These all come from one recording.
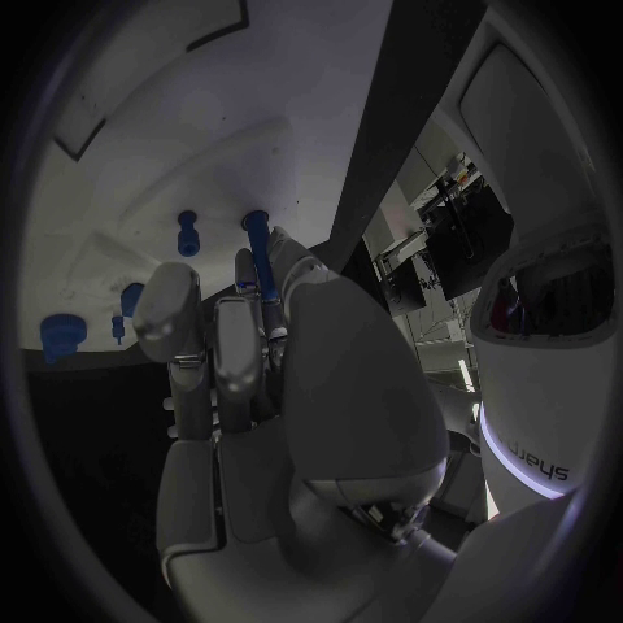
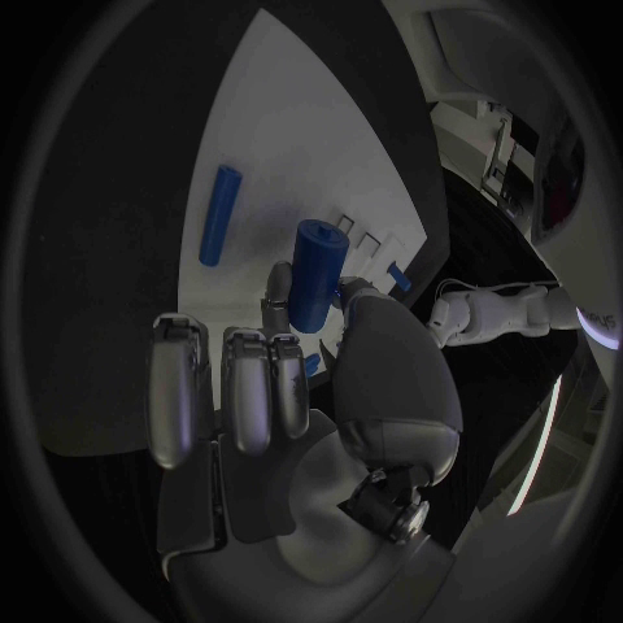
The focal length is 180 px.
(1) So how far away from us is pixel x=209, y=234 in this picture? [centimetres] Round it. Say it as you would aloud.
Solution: nine centimetres
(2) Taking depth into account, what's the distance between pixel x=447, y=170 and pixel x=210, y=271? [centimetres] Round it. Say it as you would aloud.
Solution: one hundred sixty-three centimetres
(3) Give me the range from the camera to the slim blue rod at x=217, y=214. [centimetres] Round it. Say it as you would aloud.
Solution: eight centimetres
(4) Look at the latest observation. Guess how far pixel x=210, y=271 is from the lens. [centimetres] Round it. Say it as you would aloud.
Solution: twelve centimetres
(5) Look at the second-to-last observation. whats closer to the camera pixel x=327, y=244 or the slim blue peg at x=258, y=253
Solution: the slim blue peg at x=258, y=253
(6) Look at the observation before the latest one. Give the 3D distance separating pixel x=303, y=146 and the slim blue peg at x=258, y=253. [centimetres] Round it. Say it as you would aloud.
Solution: seven centimetres
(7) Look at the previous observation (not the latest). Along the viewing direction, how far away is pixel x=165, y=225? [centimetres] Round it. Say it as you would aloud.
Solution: eight centimetres
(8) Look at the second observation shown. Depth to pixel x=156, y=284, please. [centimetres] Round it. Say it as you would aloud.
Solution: ten centimetres
